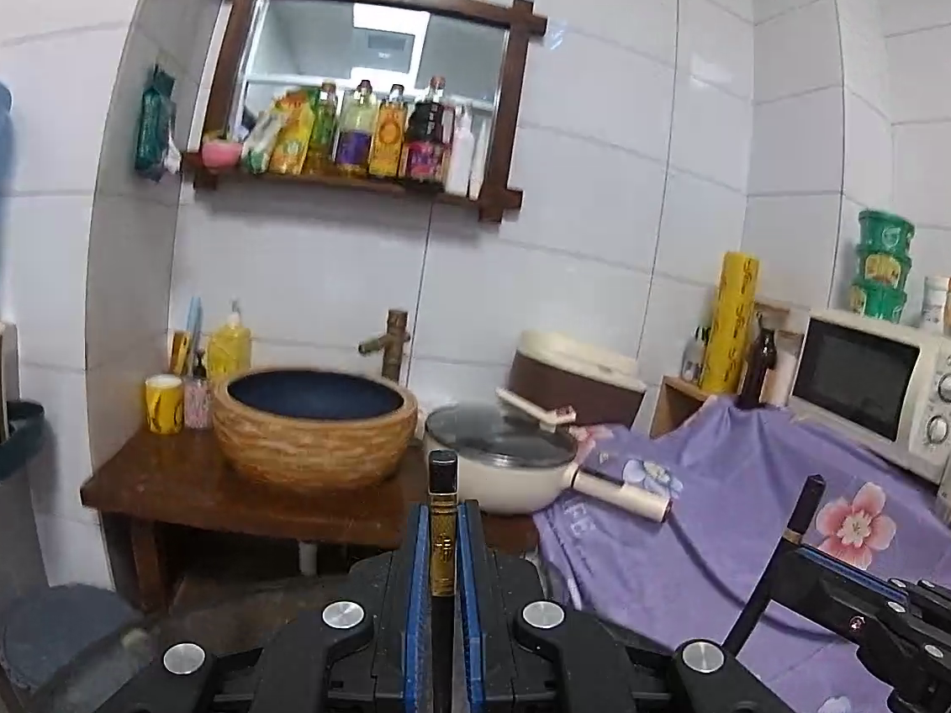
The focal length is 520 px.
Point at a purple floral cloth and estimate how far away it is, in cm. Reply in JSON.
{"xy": [677, 581], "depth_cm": 76.6}
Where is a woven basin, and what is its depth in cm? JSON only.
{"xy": [298, 429], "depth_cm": 77.2}
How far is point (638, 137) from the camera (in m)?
1.168
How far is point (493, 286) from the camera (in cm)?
121.2
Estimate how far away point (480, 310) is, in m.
1.222
